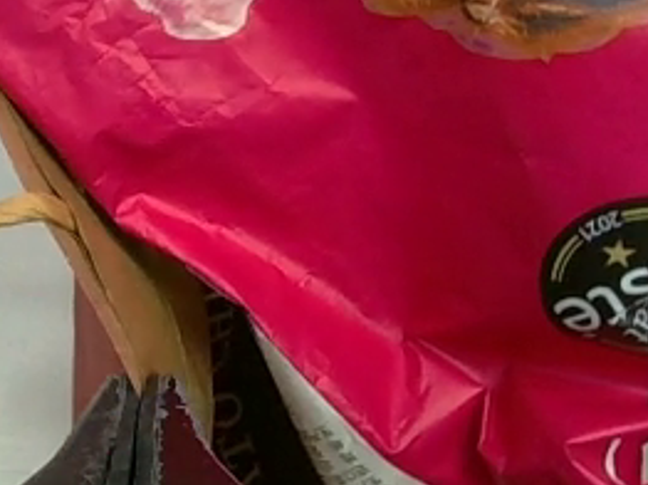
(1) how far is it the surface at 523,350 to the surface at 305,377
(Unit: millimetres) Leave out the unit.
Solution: 40
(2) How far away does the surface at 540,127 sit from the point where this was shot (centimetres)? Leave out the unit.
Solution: 16.3
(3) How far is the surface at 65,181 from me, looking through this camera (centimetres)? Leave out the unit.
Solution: 17.1
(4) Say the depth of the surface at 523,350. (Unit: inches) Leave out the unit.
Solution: 7.2
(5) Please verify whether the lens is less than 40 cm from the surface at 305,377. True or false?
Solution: True
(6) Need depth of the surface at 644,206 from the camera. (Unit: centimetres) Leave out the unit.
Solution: 16.5
